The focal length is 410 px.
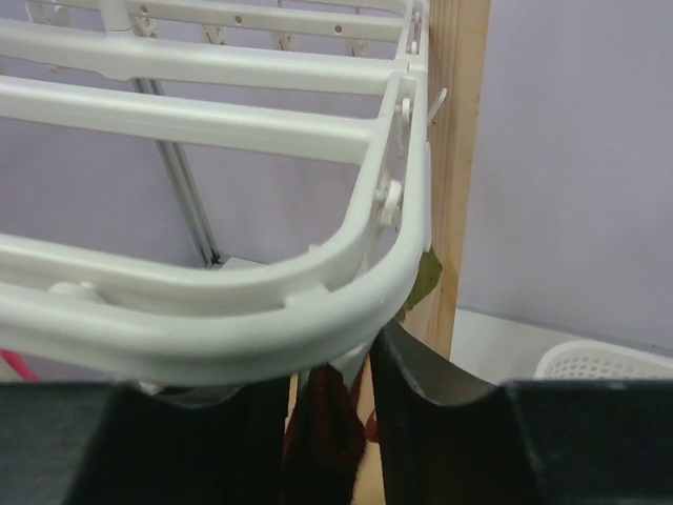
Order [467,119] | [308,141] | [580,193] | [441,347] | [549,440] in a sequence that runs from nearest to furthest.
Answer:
1. [549,440]
2. [308,141]
3. [467,119]
4. [441,347]
5. [580,193]

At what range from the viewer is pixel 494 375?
0.569m

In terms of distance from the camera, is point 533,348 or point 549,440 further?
point 533,348

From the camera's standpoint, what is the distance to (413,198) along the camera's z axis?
11.4 cm

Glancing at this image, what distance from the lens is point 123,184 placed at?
0.656 metres

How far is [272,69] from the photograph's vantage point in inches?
8.39

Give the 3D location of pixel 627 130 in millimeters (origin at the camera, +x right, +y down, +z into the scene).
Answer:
(322, -134, 446)

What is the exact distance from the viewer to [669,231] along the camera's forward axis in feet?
1.614

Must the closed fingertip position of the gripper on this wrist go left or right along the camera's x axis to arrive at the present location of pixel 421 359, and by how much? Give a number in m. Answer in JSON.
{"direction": "right", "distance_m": 0.021}

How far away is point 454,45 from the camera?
24.3 centimetres

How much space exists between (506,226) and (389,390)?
1.793 ft

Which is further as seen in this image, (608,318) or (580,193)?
(608,318)

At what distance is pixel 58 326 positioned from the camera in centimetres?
7.3

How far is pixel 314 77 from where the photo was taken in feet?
0.689

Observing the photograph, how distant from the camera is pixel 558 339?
60.7 cm

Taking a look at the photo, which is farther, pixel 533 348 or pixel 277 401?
pixel 533 348

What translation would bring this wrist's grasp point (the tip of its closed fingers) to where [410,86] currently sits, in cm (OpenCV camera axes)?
(3.7, -9.7, 3.8)

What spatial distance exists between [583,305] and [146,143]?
73.3 cm

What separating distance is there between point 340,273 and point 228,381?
0.032 metres

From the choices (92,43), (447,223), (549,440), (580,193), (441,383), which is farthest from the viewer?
(580,193)

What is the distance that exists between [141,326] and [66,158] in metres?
0.616

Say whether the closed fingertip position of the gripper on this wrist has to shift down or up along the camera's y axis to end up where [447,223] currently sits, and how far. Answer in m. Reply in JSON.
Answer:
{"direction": "up", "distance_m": 0.044}

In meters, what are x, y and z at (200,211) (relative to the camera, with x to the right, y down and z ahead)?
(-0.262, -0.081, 0.801)

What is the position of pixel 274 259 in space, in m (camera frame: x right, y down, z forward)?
(-0.117, 0.012, 0.813)

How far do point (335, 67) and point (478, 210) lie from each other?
42.2 centimetres

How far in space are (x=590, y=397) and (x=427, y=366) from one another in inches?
2.20

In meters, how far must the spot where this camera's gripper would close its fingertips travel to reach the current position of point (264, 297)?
0.071
